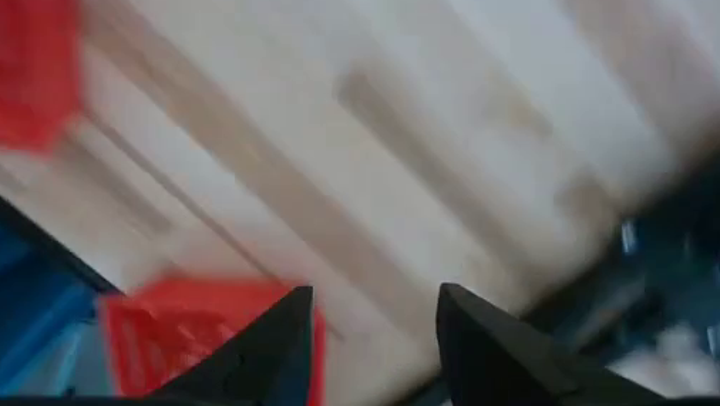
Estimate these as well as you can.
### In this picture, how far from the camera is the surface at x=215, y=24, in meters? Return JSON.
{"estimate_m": 0.293}

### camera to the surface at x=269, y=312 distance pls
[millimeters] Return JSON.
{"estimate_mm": 83}

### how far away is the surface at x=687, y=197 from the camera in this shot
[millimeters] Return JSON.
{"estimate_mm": 311}

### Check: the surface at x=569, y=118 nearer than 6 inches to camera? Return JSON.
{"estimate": false}

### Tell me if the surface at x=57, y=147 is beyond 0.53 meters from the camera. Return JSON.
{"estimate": false}

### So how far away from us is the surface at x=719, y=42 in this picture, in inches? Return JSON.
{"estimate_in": 11.4}

